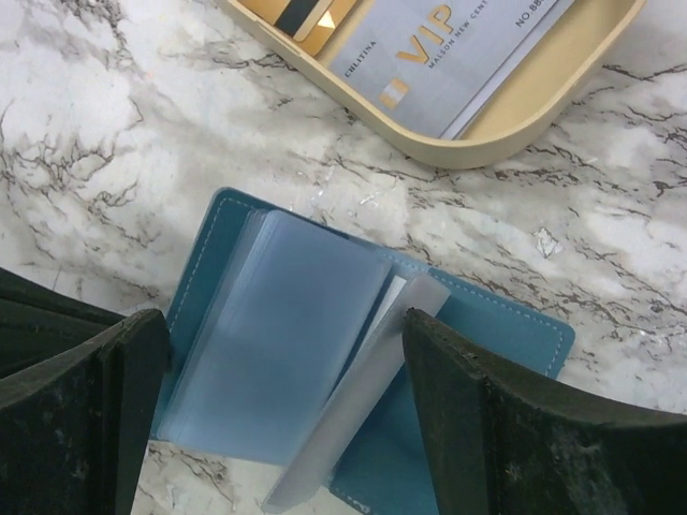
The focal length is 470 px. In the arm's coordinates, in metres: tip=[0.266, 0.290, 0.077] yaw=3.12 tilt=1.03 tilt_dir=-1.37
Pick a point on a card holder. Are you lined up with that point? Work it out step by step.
Card holder: at (499, 322)
Spot straight below the gripper: (300, 318)
Gap right in the picture: about 0.066 m
Gap up in the picture: about -0.002 m
Picture right, in the arm's axes = (cos(yaw), sin(yaw)) = (cos(3.12), sin(3.12)) = (-1.000, 0.022)
Picture up, in the arm's axes = (-sin(yaw), cos(yaw)) = (-0.022, -1.000)
Move = gap right * picture right + gap up * picture up = 0.066 * (-1.000, 0.022) + (-0.002) * (-0.022, -1.000) = (-0.066, 0.003) m
Goal = tip + move = (0.266, 0.290) + (-0.066, 0.003) = (0.200, 0.293) m
Distance to move = sqrt((-0.066)^2 + 0.003^2) = 0.066 m
Lined up (within 0.02 m)? 0.066 >= 0.02, so no
